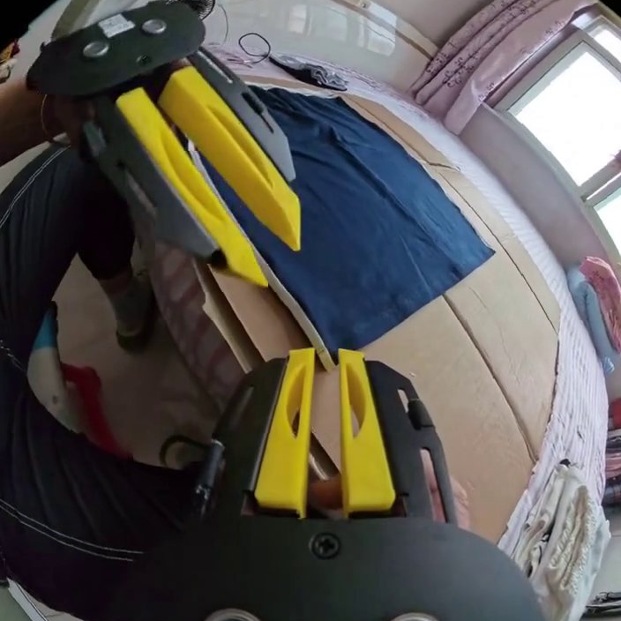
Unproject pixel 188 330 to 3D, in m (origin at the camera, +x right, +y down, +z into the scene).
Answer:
(-0.171, 0.022, 0.324)

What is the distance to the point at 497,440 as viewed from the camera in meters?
0.29

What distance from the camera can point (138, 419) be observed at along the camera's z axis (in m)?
0.73

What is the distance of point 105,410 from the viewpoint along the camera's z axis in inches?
27.55

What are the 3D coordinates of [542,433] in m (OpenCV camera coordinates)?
(0.501, 0.239, 0.338)

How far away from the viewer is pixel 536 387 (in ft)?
1.32

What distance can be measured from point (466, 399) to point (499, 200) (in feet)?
5.14

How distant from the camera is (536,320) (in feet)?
1.85

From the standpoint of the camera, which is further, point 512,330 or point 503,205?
point 503,205

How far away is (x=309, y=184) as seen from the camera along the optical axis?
41.0cm

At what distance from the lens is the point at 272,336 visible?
254mm

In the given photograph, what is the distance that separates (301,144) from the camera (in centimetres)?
47.4

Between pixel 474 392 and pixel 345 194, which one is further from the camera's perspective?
pixel 345 194

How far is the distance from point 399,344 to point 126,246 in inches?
29.79

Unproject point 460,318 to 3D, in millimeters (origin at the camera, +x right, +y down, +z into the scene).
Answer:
(259, 6, 384)

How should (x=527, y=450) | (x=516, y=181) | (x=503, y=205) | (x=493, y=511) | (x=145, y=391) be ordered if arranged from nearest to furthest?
(x=493, y=511)
(x=527, y=450)
(x=145, y=391)
(x=503, y=205)
(x=516, y=181)

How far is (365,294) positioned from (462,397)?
208mm

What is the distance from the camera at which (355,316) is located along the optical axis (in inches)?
11.84

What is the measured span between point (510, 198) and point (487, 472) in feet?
7.19

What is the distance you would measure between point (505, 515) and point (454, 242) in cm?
56.2

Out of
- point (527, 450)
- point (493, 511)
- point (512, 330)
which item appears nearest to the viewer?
point (493, 511)

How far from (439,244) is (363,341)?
0.32 m

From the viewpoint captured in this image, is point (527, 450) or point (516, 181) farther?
point (516, 181)
